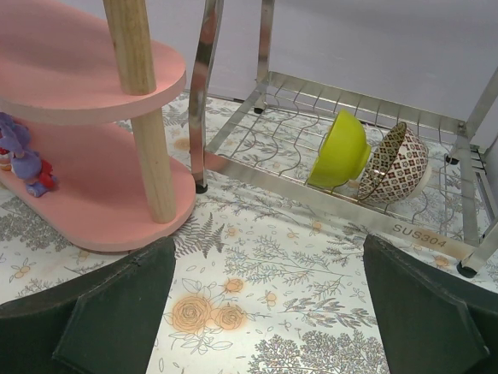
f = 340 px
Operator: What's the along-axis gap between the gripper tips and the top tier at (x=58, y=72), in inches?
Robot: 8.0 inches
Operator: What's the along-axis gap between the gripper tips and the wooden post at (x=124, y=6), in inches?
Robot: 7.1 inches
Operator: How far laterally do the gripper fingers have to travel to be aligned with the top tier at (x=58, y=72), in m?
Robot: Left 0.196 metres
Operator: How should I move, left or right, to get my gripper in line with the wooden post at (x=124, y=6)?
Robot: Left
